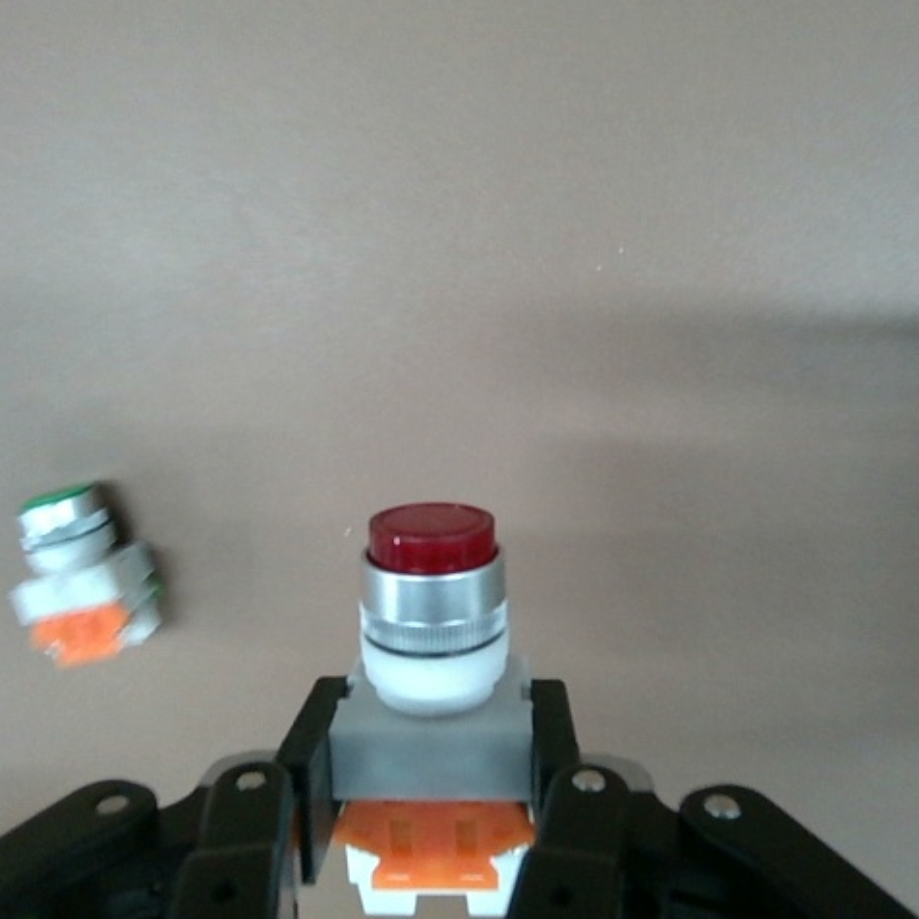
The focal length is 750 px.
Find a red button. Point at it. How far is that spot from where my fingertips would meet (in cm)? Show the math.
Where the fingertips would meet: at (437, 746), depth ~ 16.4 cm
Red button: at (416, 537), depth ~ 13.0 cm
Ahead = object depth - fingertip depth = 13.0 - 16.4 = -3.4 cm
Right of the fingertips ~ -0.2 cm
Down from the fingertips ~ -4.9 cm
Total distance = sqrt(ahead**2 + right**2 + down**2) = sqrt((-3.4)**2 + (-0.2)**2 + (-4.9)**2) = 6.0 cm
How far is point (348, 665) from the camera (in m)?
0.308
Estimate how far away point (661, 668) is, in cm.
30.6
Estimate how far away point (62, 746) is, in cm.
32.0
